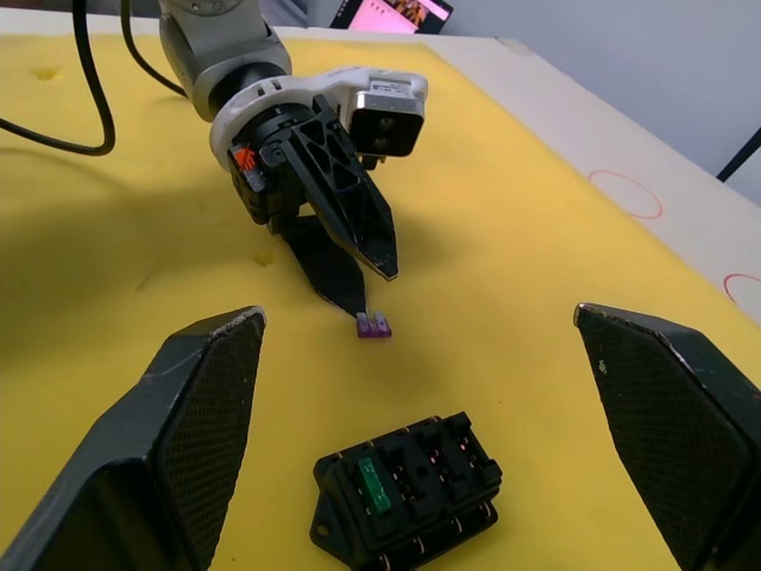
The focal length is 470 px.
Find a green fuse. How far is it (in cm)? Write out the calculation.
Position in the image: (373, 488)
Edge pixels: (360, 459), (384, 511)
Apparent size = √((384 − 360)² + (511 − 459)²) = 57 px
Physical size ≈ 2.0 cm
Distance = focal length × physical size ÷ apparent size = 470 × 2.0 ÷ 57 = 16.5 cm
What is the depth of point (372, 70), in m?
0.249
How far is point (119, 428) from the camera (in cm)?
6.0
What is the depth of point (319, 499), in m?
0.185
